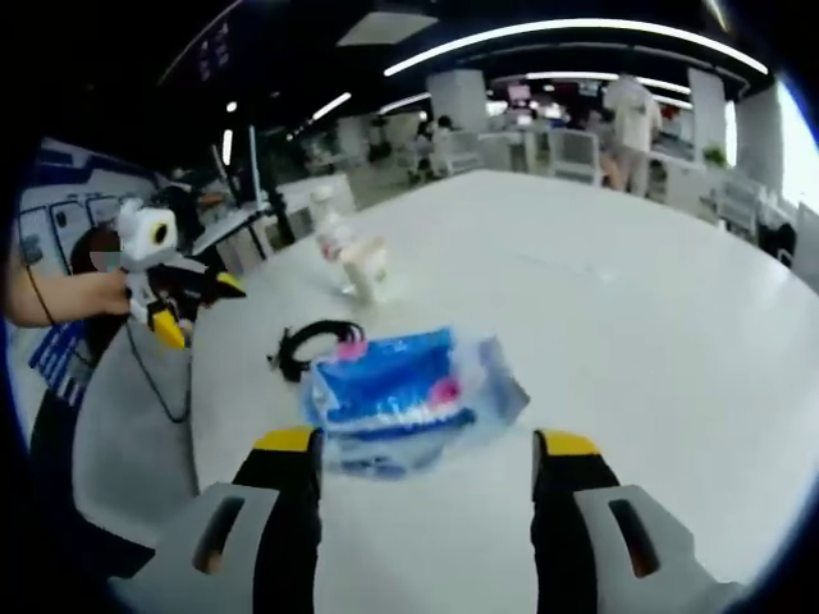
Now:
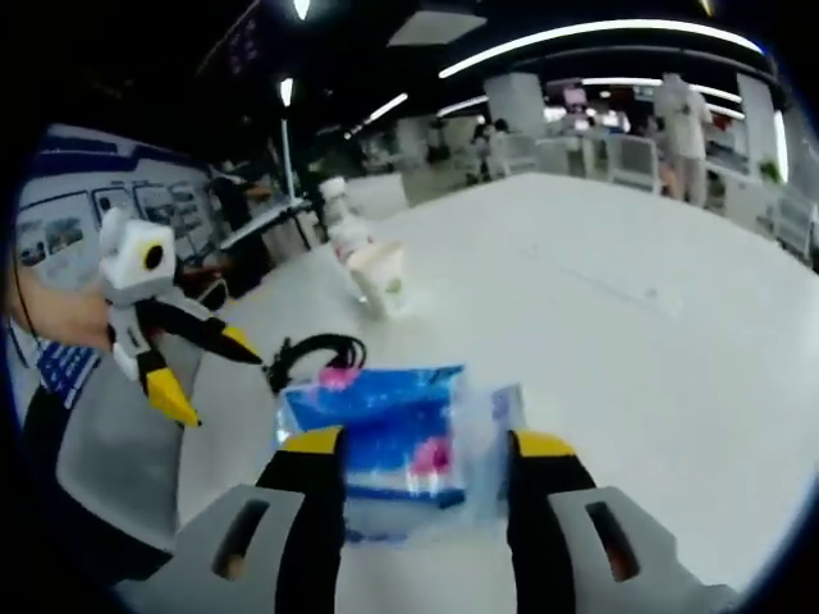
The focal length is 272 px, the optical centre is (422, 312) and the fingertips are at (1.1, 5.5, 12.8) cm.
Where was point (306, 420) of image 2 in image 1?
[333, 384]
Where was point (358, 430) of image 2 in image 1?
[377, 386]
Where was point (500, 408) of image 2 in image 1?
[486, 354]
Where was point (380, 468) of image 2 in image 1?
[402, 410]
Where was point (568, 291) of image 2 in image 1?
[525, 272]
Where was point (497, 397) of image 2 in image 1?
[481, 345]
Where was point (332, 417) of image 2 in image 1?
[352, 381]
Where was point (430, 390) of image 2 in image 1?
[439, 341]
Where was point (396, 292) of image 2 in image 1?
[381, 280]
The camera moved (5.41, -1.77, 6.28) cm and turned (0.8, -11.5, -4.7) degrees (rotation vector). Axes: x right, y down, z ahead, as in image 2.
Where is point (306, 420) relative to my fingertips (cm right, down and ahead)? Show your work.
In image 1: (333, 384)
Lens distortion: too large to triangulate
Depth ≈ 17.9 cm
Right of the camera ≈ -8.7 cm
Down from the camera ≈ 8.1 cm
From the fingertips = (right, down, depth) − fingertips = (-8.7, 8.1, 17.9) − (1.1, 5.5, 12.8) = (-9.8, 2.6, 5.1) cm
Between the fingers? no
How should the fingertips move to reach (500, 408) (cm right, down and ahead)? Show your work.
In image 1: (486, 354)
Lens distortion: too large to triangulate
Depth ≈ 18.3 cm
Right of the camera ≈ 5.7 cm
Down from the camera ≈ 7.0 cm
From the fingertips = (right, down, depth) − fingertips = (5.7, 7.0, 18.3) − (1.1, 5.5, 12.8) = (4.6, 1.5, 5.5) cm
Between the fingers? no
